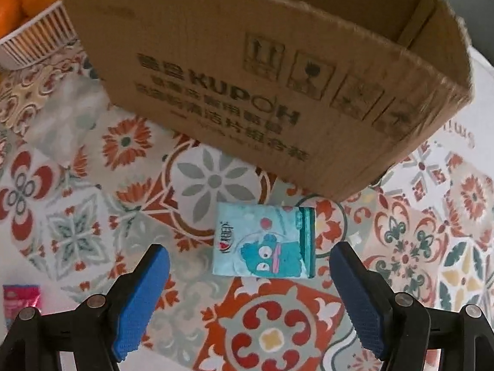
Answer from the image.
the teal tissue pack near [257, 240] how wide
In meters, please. 0.069 meters
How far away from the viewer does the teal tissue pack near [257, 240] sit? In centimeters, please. 17.5 centimeters
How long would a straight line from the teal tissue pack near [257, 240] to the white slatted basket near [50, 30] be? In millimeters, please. 348 millimeters
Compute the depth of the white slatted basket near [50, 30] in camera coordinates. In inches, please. 8.9 inches
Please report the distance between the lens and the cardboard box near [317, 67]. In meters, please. 0.097 meters
